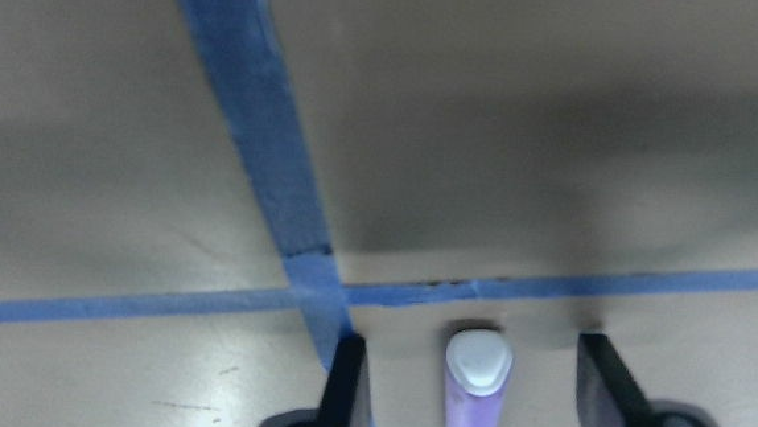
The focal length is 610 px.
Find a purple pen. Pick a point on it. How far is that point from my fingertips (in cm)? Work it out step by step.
Where the fingertips would meet: at (473, 369), depth ≈ 16.0 cm
Purple pen: at (480, 357), depth ≈ 14.1 cm
Ahead = object depth - fingertip depth = 14.1 - 16.0 = -1.9 cm
Right of the fingertips ≈ 0.0 cm
Down from the fingertips ≈ -0.9 cm
Straight-line distance = √(ahead² + right² + down²) = √((-1.9)² + 0.0² + (-0.9)²) = 2.1 cm
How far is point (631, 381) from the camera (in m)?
0.12
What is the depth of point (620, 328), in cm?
14.9
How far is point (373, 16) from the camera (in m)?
0.07
